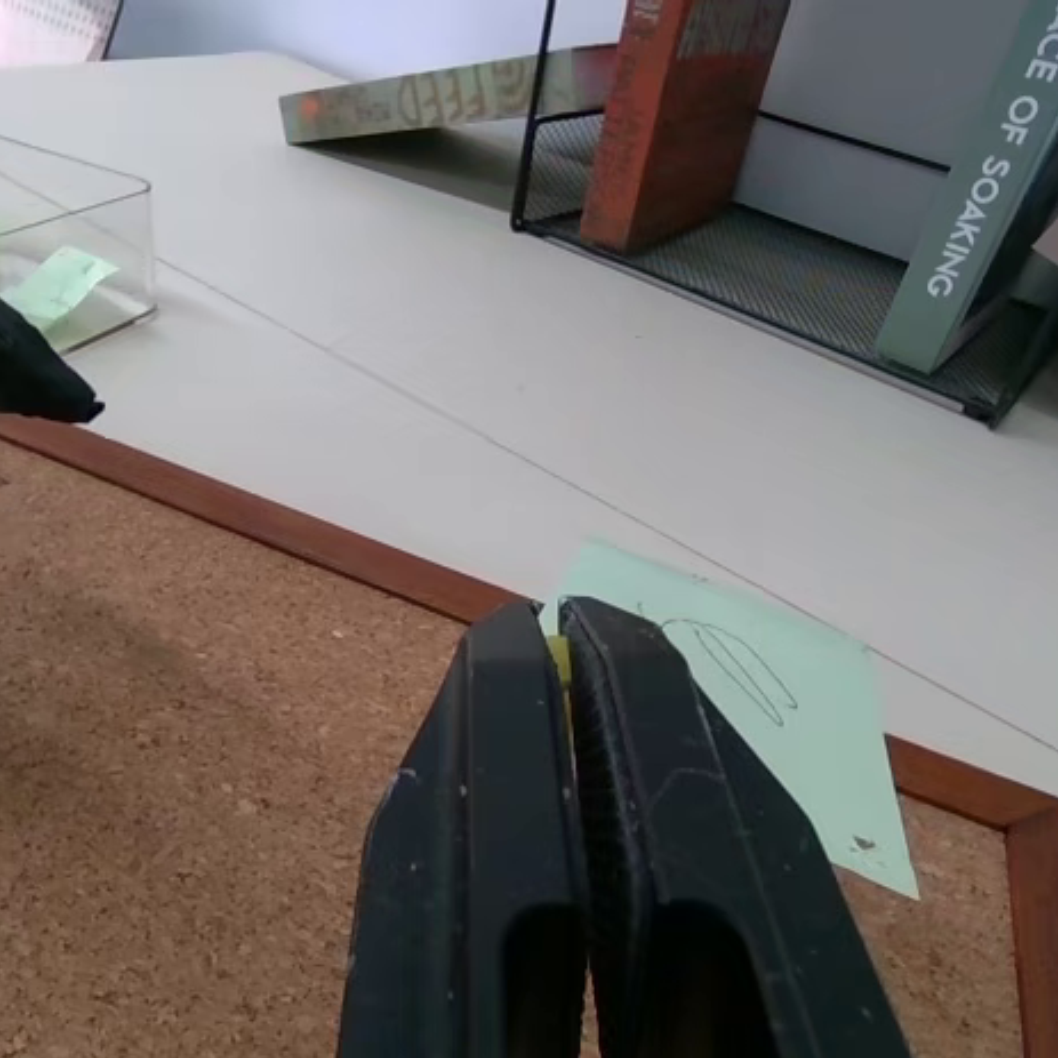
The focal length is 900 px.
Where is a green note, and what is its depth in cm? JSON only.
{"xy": [743, 688], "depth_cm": 23.5}
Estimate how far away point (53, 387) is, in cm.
17.3
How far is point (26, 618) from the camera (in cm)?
22.3
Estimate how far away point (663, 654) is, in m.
0.080
